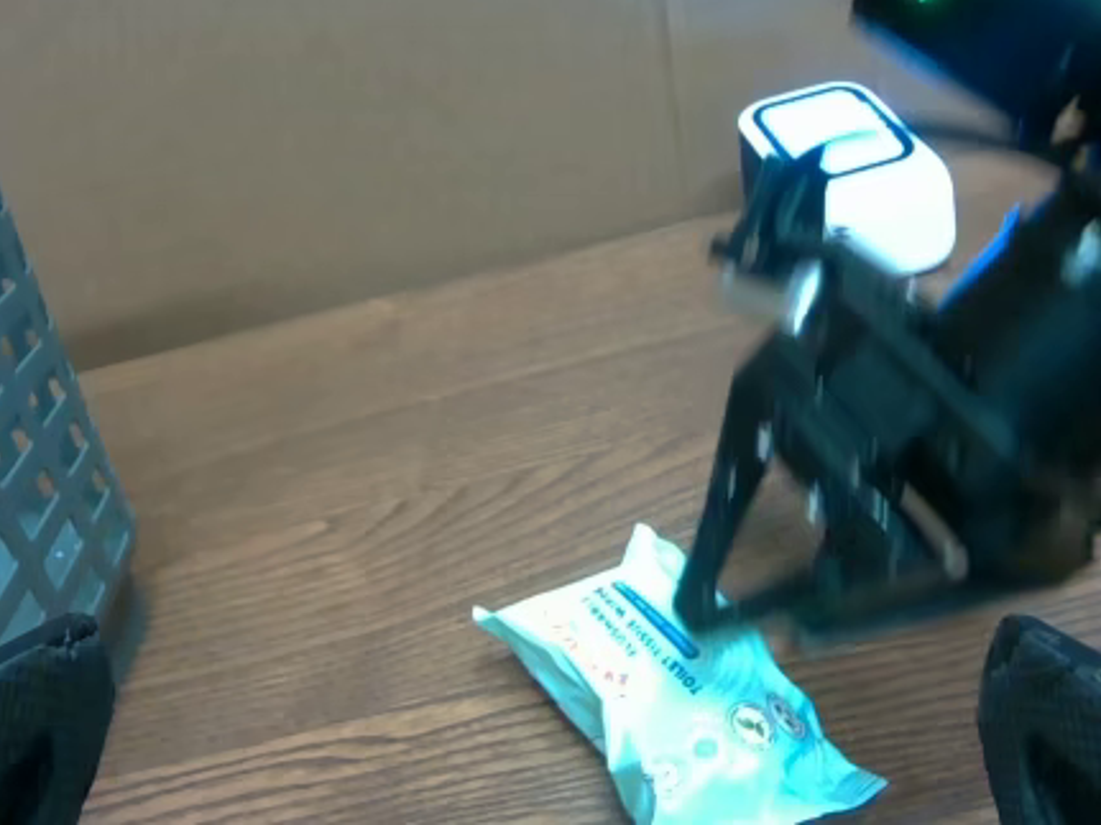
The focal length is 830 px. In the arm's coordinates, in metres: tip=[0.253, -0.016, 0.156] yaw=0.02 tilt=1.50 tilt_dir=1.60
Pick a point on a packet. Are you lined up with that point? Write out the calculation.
Packet: at (685, 706)
Going straight down, the gripper lands: below the image
Error right in the image ≈ 0.020 m
Error up in the image ≈ 0.093 m
Image right, in the arm's axes = (cos(yaw), sin(yaw)) = (cos(0.02), sin(0.02)) = (1.000, 0.020)
Image up, in the arm's axes = (-sin(yaw), cos(yaw)) = (-0.020, 1.000)
Move = error right * image right + error up * image up = 0.020 * (1.000, 0.020) + 0.093 * (-0.020, 1.000) = (0.018, 0.093) m
New position = tip + move = (0.253, -0.016) + (0.018, 0.093) = (0.271, 0.077) m
Length of the move = sqrt(0.018^2 + 0.093^2) = 0.095 m
Lined up (within 0.02 m)? 0.095 >= 0.02, so no
